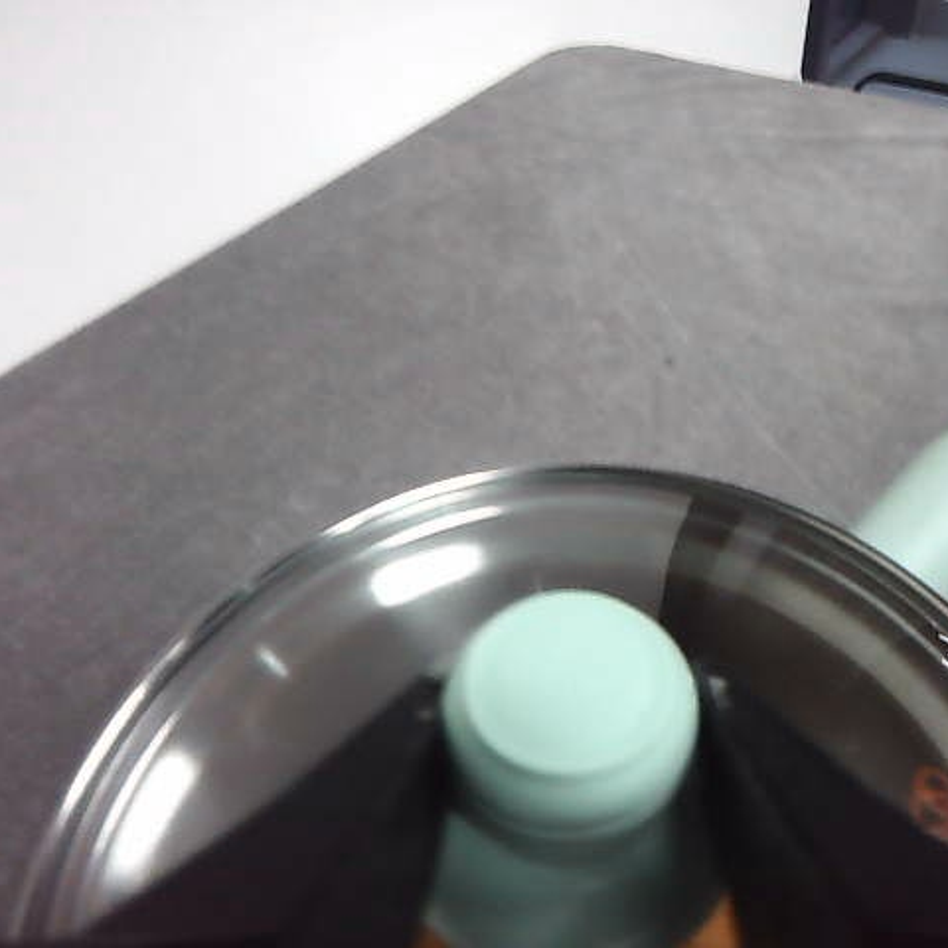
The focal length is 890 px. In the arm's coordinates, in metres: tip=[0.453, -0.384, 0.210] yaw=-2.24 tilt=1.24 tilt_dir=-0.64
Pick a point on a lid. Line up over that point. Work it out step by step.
Lid: pixel (581, 652)
Spot straight below the gripper: (582, 690)
Error right in the picture ≈ 0.001 m
Error up in the picture ≈ -0.008 m, ignoring height (the point only appears above the landing spot because of the viewpoint)
Picture right, in the arm's axes = (cos(yaw), sin(yaw)) = (cos(-2.24), sin(-2.24)) = (-0.620, -0.784)
Picture up, in the arm's axes = (-sin(yaw), cos(yaw)) = (0.784, -0.620)
Move = error right · picture right + error up · picture up = 0.001 · (-0.620, -0.784) + (-0.008) · (0.784, -0.620) = (-0.007, 0.004) m
Goal = tip + move = (0.453, -0.384) + (-0.007, 0.004) = (0.446, -0.380) m
Distance to move = √((-0.007)² + 0.004²) = 0.008 m
Lined up before the move (within 0.02 m)? 0.008 < 0.02, so yes
